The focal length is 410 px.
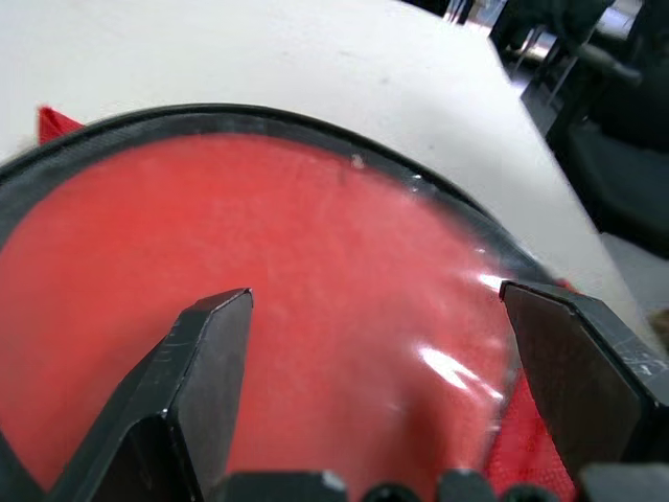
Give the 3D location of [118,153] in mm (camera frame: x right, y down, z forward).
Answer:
(-84, -39, 159)

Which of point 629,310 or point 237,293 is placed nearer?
point 237,293

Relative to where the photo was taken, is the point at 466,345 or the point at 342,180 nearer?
the point at 466,345

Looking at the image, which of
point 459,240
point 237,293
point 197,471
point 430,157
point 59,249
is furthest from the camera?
point 430,157

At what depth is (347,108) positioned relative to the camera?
28.0cm

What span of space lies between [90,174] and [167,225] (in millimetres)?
33

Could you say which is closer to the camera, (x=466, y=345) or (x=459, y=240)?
(x=466, y=345)

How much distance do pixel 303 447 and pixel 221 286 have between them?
59 millimetres

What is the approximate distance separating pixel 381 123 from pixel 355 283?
0.17 m

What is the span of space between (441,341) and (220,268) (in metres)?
0.08

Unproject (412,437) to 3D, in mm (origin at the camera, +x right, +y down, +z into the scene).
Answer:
(21, 50, 111)

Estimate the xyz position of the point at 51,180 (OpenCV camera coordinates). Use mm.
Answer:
(-97, -25, 140)

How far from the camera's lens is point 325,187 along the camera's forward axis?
0.18 m

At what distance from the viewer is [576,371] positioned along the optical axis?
0.243ft

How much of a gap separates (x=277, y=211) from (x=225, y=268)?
0.03 meters

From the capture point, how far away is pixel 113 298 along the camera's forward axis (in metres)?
0.12

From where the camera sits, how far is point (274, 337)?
0.12m

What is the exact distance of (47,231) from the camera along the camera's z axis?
0.418 feet

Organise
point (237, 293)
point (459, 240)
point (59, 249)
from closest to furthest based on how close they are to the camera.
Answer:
point (237, 293), point (59, 249), point (459, 240)

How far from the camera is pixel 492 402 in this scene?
0.412ft

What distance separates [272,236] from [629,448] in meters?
0.12

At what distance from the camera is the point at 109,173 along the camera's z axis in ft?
0.49

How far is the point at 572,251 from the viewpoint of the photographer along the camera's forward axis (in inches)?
9.19
